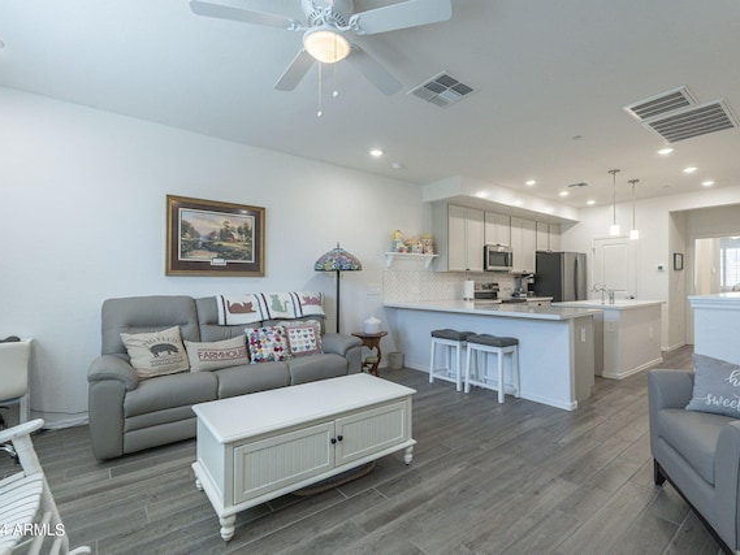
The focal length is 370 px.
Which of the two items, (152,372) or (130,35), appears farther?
(152,372)

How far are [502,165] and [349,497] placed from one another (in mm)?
4093

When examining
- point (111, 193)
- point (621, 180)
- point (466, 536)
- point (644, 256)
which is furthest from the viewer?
point (644, 256)

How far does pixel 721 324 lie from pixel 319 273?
375 cm

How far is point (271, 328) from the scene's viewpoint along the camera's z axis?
368cm

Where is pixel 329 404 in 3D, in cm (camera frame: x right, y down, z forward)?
(-23, 74, 218)

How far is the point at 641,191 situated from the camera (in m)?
5.77

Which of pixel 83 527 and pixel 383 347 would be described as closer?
pixel 83 527

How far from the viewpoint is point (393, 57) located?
2439 millimetres

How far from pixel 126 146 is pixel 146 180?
318 millimetres

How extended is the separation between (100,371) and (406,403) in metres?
2.07

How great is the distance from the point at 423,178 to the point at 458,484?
4.11 m

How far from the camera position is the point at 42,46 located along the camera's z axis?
2459 mm

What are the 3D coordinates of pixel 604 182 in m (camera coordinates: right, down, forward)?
(3.44, -1.39, 5.26)

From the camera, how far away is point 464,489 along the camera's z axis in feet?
6.97

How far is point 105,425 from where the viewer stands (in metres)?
2.55

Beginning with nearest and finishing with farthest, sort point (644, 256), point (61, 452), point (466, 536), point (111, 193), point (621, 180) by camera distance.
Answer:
point (466, 536) < point (61, 452) < point (111, 193) < point (621, 180) < point (644, 256)

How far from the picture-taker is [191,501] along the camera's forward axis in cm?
210

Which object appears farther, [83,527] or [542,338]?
[542,338]

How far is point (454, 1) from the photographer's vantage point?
1.93m

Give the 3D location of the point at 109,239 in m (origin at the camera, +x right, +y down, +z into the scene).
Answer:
(-2.30, -0.34, 3.41)

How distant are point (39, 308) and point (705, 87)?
5.47m

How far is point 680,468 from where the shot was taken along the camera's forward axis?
5.68 ft
